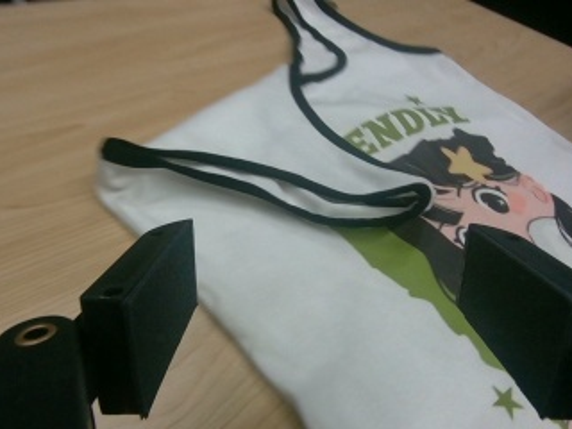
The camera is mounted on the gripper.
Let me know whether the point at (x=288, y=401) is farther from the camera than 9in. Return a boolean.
false
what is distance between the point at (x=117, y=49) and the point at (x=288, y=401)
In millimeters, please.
~304mm
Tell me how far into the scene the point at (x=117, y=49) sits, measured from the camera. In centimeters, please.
Approximately 32.0cm.
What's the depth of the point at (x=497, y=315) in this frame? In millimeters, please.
Approximately 86mm.
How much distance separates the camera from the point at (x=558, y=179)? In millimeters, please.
Around 281mm.
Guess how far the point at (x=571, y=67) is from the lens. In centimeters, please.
43.8cm, roughly.
